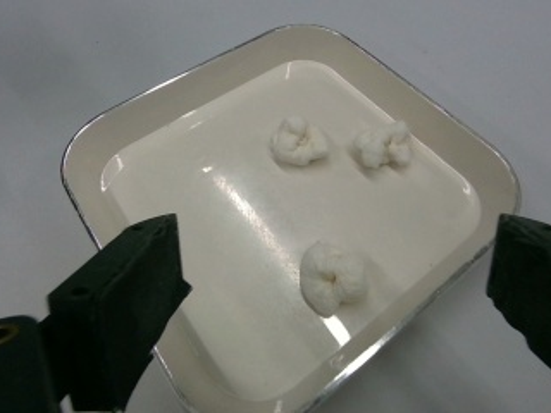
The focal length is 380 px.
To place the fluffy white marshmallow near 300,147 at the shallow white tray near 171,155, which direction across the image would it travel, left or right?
left
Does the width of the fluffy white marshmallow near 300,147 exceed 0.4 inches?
Yes
